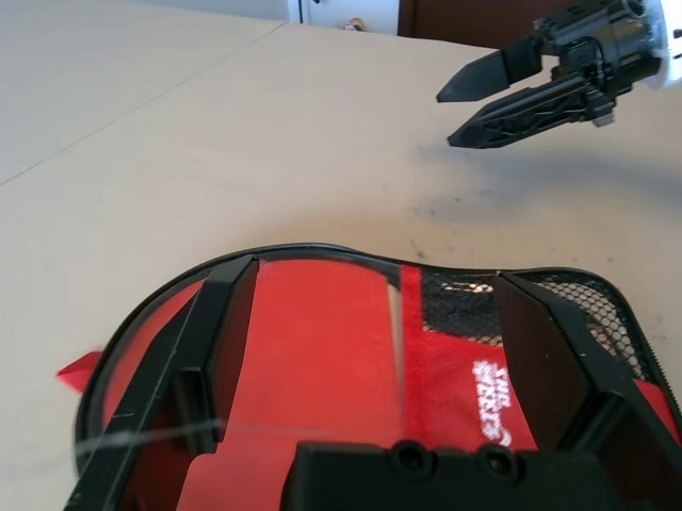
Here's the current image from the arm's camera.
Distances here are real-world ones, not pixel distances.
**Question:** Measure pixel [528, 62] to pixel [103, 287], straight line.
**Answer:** Approximately 32.4 cm

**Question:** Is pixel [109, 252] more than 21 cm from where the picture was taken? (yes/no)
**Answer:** Yes

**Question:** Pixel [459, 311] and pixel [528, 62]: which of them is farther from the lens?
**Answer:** Pixel [528, 62]

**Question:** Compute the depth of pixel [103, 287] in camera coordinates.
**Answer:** Approximately 27.0 cm

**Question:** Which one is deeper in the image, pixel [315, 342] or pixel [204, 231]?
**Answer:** Pixel [204, 231]

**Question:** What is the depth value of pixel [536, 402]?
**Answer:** Approximately 9.8 cm

